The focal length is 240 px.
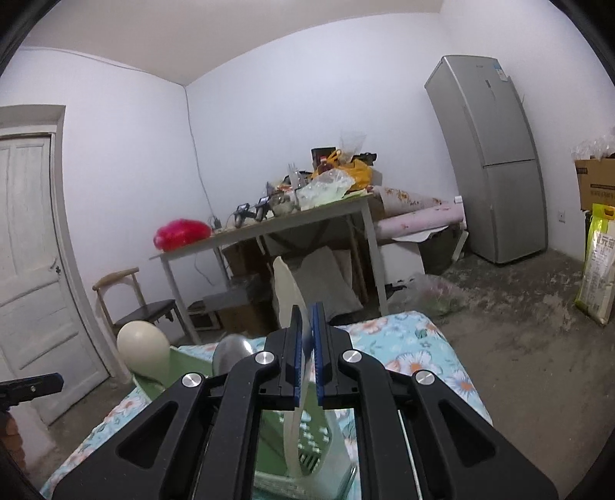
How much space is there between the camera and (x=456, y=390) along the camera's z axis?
7.72 inches

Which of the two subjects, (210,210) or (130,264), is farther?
(210,210)

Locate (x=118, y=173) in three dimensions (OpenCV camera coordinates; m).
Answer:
(-1.469, -0.640, 1.355)

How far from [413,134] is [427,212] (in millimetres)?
768

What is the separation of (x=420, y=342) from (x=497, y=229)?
5.132 feet

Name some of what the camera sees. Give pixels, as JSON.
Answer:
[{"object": "yellow-green bag", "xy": [597, 265]}, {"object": "refrigerator", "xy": [496, 73]}, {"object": "cardboard box", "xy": [595, 185]}]

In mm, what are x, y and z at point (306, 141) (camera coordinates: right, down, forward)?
(12, -1045, 2025)

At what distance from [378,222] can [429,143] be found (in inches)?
37.12

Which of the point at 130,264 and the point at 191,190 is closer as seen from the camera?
the point at 130,264

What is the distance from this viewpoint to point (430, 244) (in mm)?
1640

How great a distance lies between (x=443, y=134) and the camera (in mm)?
1661

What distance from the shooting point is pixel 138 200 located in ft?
5.077

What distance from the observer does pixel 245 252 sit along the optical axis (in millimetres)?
1884

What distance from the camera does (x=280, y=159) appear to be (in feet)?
6.963

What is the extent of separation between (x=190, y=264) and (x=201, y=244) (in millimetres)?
1113

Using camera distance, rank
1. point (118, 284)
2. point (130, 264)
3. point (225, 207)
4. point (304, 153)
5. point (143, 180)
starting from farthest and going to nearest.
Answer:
point (225, 207) → point (304, 153) → point (143, 180) → point (130, 264) → point (118, 284)

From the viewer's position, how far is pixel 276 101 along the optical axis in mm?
1996

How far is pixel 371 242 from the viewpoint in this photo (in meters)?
0.859
